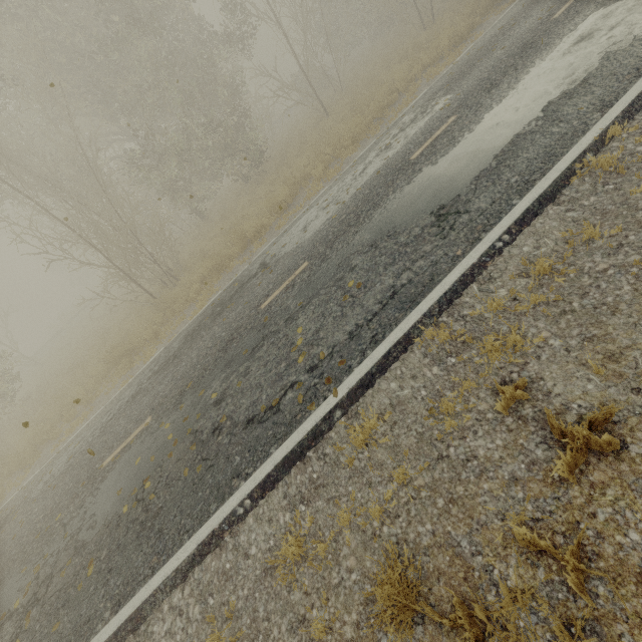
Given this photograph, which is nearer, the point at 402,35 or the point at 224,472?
the point at 224,472

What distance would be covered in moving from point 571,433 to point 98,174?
55.0ft

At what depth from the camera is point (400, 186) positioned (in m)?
7.04

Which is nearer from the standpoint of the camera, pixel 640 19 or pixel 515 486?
pixel 515 486

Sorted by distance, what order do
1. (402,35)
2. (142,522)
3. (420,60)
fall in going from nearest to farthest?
1. (142,522)
2. (420,60)
3. (402,35)

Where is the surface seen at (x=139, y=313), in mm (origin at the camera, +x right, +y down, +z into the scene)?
(-9289, -386, 16469)

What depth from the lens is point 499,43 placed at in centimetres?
909

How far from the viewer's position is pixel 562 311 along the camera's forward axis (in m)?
3.40

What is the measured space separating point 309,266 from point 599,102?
5511mm

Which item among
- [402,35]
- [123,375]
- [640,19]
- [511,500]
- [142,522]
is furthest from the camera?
[402,35]

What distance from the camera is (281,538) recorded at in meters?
3.71

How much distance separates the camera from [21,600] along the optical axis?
571 cm

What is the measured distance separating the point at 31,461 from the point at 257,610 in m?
12.8

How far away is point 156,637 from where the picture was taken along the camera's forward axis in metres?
3.84

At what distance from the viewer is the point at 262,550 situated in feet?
12.3

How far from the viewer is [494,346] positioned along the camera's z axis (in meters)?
3.50

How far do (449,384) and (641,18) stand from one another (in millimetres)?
7552

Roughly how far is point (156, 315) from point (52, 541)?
7779 millimetres

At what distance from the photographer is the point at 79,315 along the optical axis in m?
31.7

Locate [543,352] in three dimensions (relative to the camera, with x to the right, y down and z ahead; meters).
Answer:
(2.25, 0.32, 3.26)

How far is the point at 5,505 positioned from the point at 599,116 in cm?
1711

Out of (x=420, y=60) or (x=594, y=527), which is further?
(x=420, y=60)

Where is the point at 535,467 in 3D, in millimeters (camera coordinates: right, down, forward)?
(1802, 1237, 2701)
